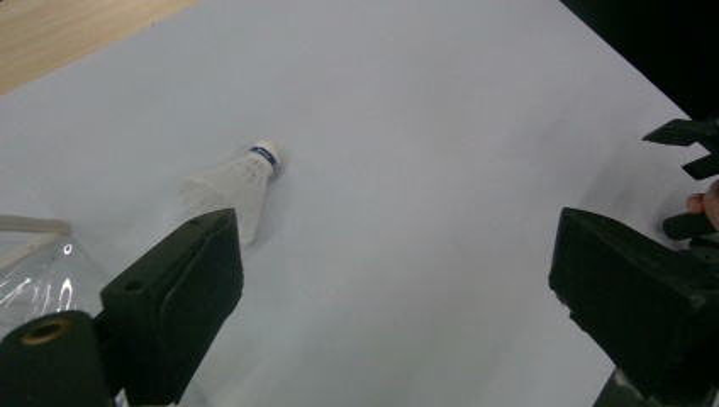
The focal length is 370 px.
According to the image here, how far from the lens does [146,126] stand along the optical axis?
29.7cm

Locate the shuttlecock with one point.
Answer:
(236, 182)

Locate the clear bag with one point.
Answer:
(39, 275)

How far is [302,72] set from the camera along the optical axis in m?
0.34

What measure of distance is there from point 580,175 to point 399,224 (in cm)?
20.5

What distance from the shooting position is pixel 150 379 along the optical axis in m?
0.06

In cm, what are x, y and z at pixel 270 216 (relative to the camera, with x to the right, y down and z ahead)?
(-7.2, 1.0, 29.7)

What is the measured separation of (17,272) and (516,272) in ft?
1.24

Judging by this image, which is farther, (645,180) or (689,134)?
(645,180)

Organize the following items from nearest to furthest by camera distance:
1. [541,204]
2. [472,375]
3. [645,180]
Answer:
[472,375], [541,204], [645,180]

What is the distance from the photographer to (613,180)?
0.38m

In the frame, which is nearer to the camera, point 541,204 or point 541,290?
point 541,290

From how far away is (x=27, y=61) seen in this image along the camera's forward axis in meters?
0.31

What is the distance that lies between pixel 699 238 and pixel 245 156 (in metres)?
0.41

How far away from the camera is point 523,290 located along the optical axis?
32.4 centimetres

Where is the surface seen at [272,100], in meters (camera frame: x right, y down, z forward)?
(-0.078, -0.092, 0.328)

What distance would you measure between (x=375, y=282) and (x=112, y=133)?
24.1 centimetres

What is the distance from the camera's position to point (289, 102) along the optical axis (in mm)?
331

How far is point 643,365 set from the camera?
68 mm
